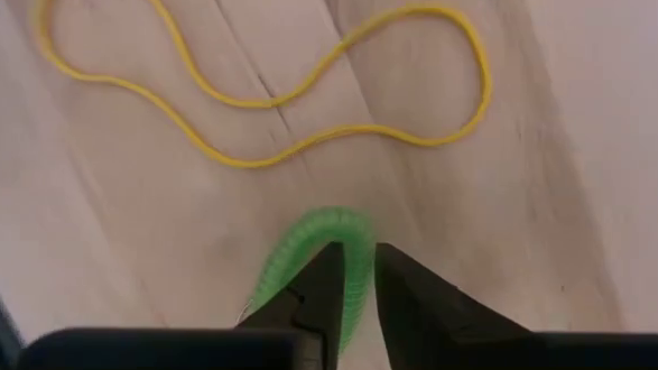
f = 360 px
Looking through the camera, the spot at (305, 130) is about 11.7 cm away.
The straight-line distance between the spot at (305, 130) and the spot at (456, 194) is 5.2 cm.
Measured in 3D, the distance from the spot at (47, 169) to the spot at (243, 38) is 8.3 cm.
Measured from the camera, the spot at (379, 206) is 11.8 cm away.
